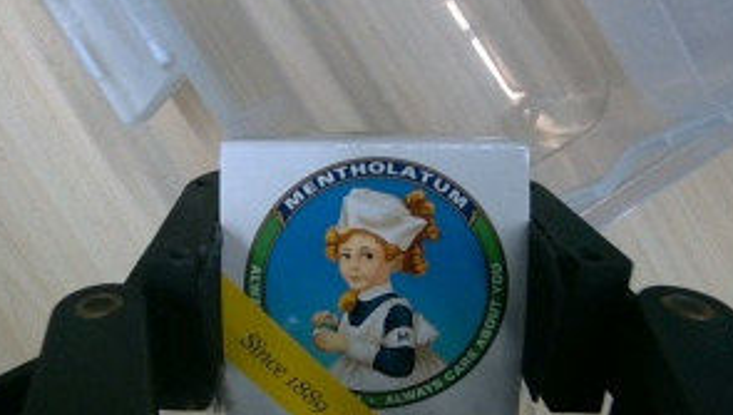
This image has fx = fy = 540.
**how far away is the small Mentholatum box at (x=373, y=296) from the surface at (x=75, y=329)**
Best guess: 0.041 m.

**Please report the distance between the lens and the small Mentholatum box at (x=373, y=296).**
That's 0.082 m.

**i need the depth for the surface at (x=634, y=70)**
Somewhere near 0.306 m.

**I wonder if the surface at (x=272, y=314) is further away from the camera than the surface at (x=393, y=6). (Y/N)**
N

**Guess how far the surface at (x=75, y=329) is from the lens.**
Depth: 0.062 m.

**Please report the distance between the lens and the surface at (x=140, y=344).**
0.060 m.

